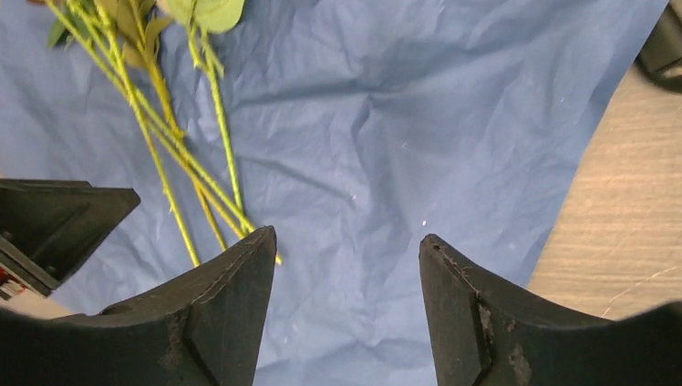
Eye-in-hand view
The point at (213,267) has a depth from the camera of 4.1 in.
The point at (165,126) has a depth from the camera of 13.7 in.
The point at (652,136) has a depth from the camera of 9.4 in.
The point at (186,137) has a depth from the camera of 13.8 in.
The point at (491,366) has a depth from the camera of 2.8 in.
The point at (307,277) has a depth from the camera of 13.5 in.
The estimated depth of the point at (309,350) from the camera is 14.0 in.
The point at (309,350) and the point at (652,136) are 12.2 in apart.
